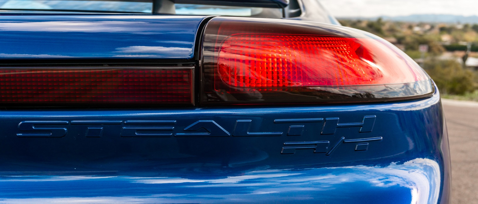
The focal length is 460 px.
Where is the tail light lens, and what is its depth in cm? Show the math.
Location: (302, 64)
Opposite edges: (203, 56), (428, 78)
Apparent span = sqrt((428 - 203)^2 + (78 - 56)^2) = 226 px
Physical span ≈ 41.0 cm
Distance from the camera = focal length * physical span / apparent span = 460 * 41.0 / 226 = 83.5 cm
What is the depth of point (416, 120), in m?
0.856
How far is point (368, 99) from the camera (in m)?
0.839
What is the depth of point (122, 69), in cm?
80.7
